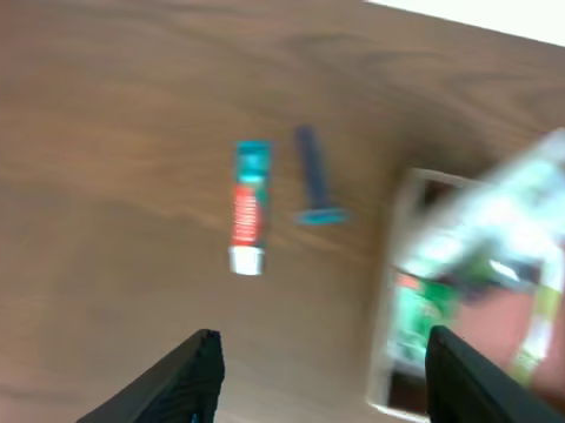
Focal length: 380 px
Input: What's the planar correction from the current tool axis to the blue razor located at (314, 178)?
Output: Go 0.1 cm left and 7.6 cm down.
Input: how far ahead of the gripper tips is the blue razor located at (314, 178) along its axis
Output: 31.7 cm from the fingertips.
